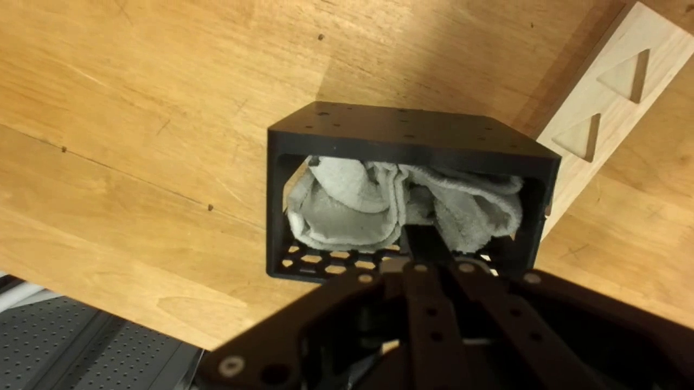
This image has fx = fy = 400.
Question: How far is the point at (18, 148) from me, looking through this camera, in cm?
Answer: approx. 34.8 centimeters

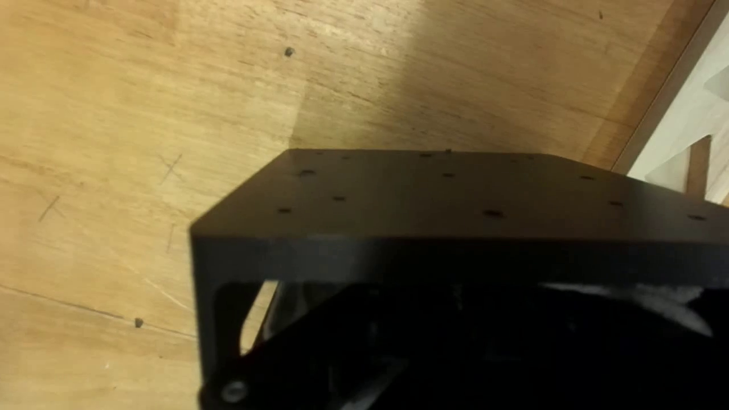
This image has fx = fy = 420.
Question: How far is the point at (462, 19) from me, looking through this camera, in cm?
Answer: approx. 19.8 centimeters

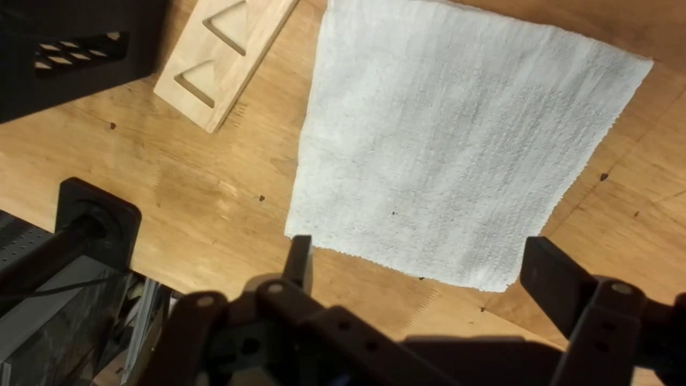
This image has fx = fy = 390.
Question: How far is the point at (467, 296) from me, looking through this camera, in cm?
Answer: approx. 36.1 centimeters

